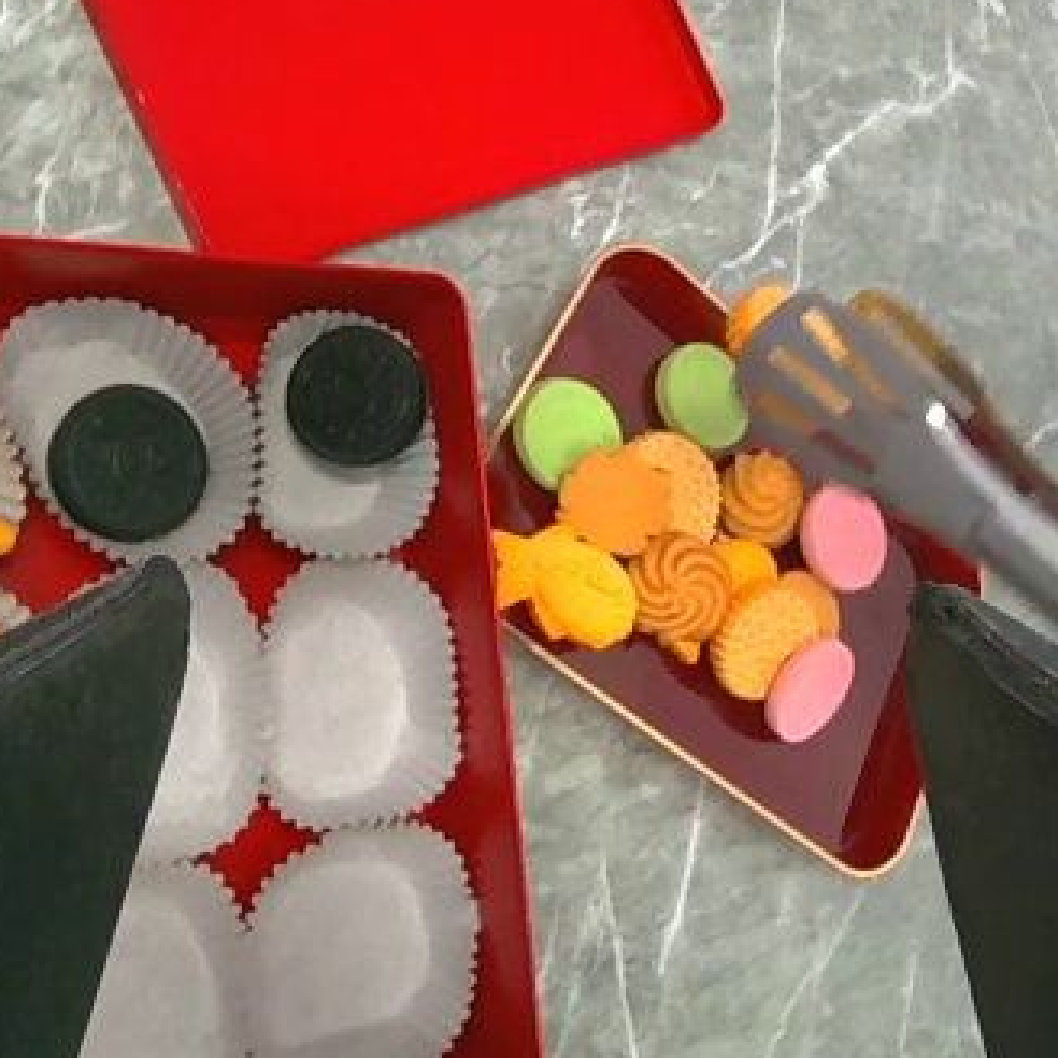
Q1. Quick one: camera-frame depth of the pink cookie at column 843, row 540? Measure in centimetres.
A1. It's about 51.9 cm away.

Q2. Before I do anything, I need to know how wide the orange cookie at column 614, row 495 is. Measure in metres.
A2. I'd say 0.039 m.

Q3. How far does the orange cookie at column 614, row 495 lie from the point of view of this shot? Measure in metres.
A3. It's about 0.457 m away.

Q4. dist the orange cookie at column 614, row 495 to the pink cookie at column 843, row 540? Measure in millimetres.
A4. Approximately 115 mm.

